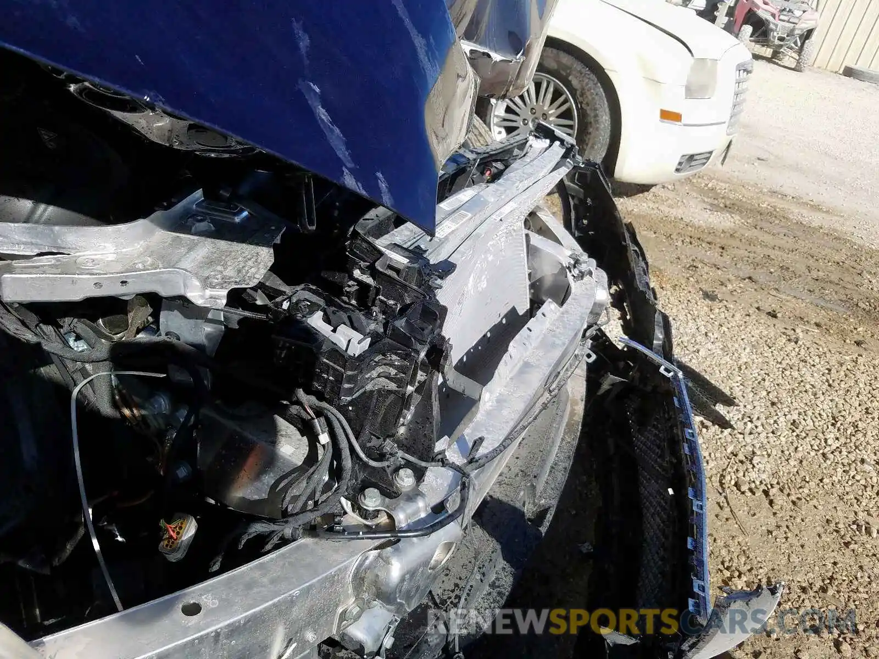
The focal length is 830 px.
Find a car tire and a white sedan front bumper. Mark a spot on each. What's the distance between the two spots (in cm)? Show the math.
Car tire: pixel (584, 101), depth ≈ 432.6 cm
White sedan front bumper: pixel (685, 135), depth ≈ 425.6 cm
Gap in the image plane ≈ 54.2 cm
Depth gap = 432.6 - 425.6 = 7.0 cm
Distance = sqrt(gap in the image plane^2 + depth gap^2) = sqrt(54.2^2 + 7.0^2) = 54.7 cm
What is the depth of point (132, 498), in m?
2.086
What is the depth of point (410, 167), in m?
1.833
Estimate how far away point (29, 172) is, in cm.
183.7
